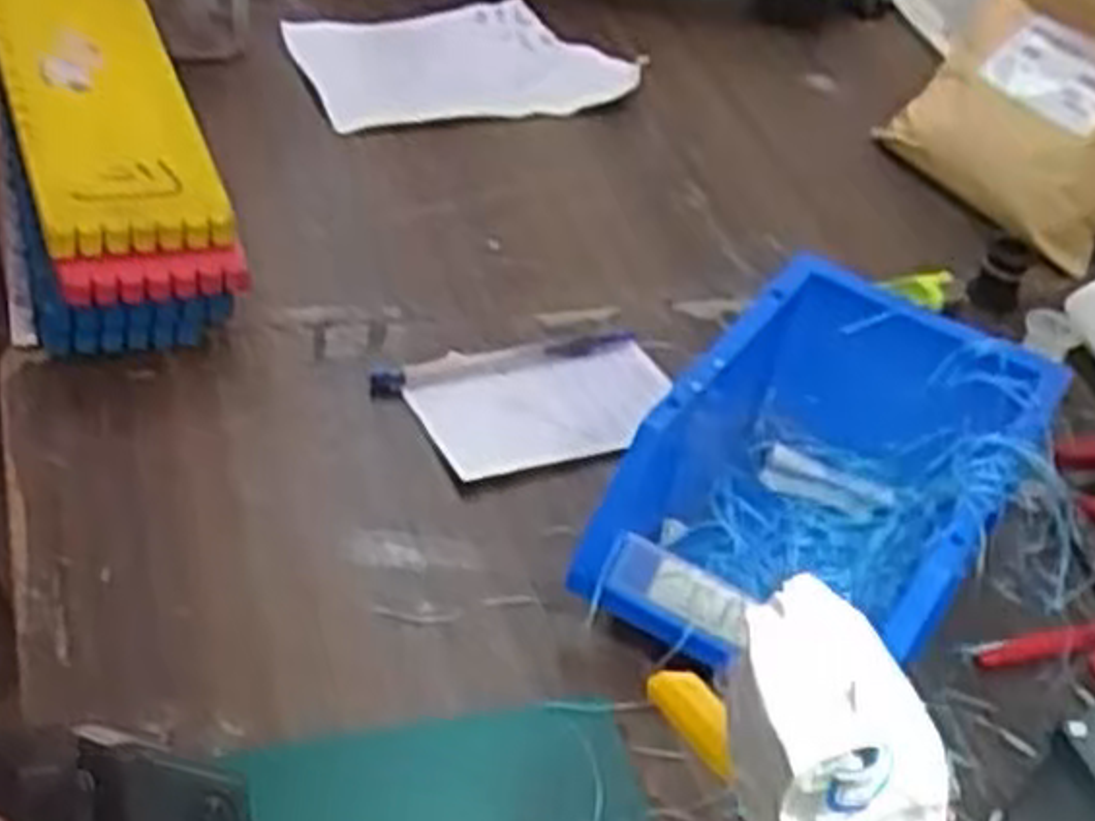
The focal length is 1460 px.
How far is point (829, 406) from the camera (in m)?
0.540
